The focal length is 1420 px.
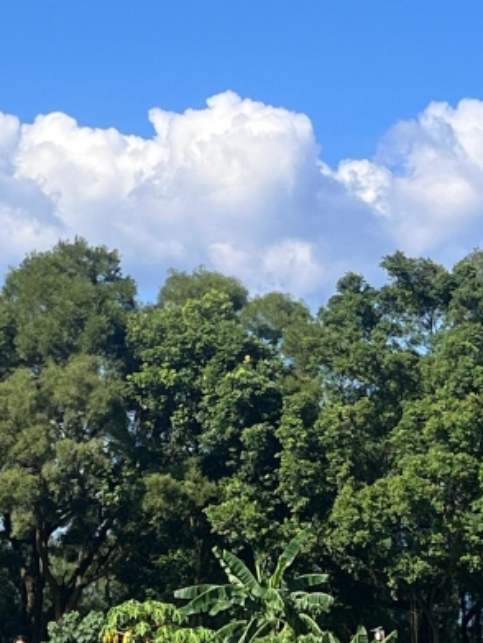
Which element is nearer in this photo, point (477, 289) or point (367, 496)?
point (367, 496)

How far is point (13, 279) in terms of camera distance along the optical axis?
44.1m

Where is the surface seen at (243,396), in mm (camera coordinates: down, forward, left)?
(2071, 39744, -58)

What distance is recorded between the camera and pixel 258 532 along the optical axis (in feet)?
125

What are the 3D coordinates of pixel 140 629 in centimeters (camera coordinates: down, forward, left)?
(691, 3229, 228)

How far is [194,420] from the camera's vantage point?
41359 mm

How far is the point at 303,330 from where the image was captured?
44.2 m

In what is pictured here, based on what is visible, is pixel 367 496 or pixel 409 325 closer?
pixel 367 496

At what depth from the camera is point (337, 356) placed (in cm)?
4130

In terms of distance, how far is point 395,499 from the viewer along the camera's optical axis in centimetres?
3656

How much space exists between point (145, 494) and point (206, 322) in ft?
18.5

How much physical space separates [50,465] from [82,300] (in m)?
5.61

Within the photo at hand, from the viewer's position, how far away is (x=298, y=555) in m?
37.8

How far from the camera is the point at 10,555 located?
4603 centimetres

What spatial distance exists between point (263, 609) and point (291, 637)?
219cm

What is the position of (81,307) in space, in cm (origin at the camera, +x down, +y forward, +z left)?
(-41, 4217, 477)

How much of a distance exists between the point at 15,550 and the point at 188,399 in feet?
27.7

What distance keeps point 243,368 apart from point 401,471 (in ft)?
17.3

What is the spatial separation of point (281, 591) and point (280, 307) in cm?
1391

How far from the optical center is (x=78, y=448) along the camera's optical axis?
39.1 metres
